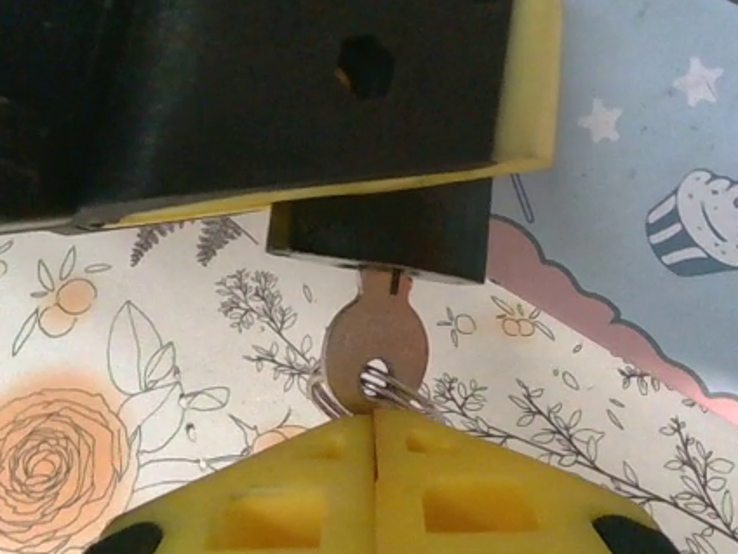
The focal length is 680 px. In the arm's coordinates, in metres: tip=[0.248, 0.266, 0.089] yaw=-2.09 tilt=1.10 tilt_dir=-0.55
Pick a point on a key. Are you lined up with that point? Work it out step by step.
Key: at (369, 337)
Spot straight below the gripper: (351, 548)
Error right in the picture ≈ 0.000 m
Error up in the picture ≈ 0.013 m
Picture right, in the arm's axes = (cos(yaw), sin(yaw)) = (cos(-2.09), sin(-2.09)) = (-0.496, -0.868)
Picture up, in the arm's axes = (-sin(yaw), cos(yaw)) = (0.868, -0.496)
Move = error right × picture right + error up × picture up = 0.000 × (-0.496, -0.868) + 0.013 × (0.868, -0.496) = (0.011, -0.006) m
New position = tip + move = (0.248, 0.266) + (0.011, -0.006) = (0.259, 0.260) m
Length of the move = √(0.011² + (-0.006)²) = 0.013 m
Lined up (within 0.02 m)? 0.013 < 0.02, so yes
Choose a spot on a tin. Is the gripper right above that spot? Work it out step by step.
Tin: at (709, 101)
Spot straight below the gripper: (351, 548)
Error right in the picture ≈ 0.050 m
Error up in the picture ≈ 0.043 m
Picture right, in the arm's axes = (cos(yaw), sin(yaw)) = (cos(-2.09), sin(-2.09)) = (-0.496, -0.868)
Picture up, in the arm's axes = (-sin(yaw), cos(yaw)) = (0.868, -0.496)
Move = error right × picture right + error up × picture up = 0.050 × (-0.496, -0.868) + 0.043 × (0.868, -0.496) = (0.013, -0.065) m
New position = tip + move = (0.248, 0.266) + (0.013, -0.065) = (0.261, 0.201) m
Length of the move = √(0.013² + (-0.065)²) = 0.066 m
Lined up (within 0.02 m)? 0.066 ≥ 0.02, so no
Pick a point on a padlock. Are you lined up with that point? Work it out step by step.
Padlock: at (387, 241)
Spot straight below the gripper: (351, 548)
Error right in the picture ≈ 0.001 m
Error up in the picture ≈ 0.018 m
Picture right, in the arm's axes = (cos(yaw), sin(yaw)) = (cos(-2.09), sin(-2.09)) = (-0.496, -0.868)
Picture up, in the arm's axes = (-sin(yaw), cos(yaw)) = (0.868, -0.496)
Move = error right × picture right + error up × picture up = 0.001 × (-0.496, -0.868) + 0.018 × (0.868, -0.496) = (0.015, -0.010) m
New position = tip + move = (0.248, 0.266) + (0.015, -0.010) = (0.263, 0.256) m
Length of the move = √(0.015² + (-0.010)²) = 0.018 m
Lined up (within 0.02 m)? 0.018 < 0.02, so yes
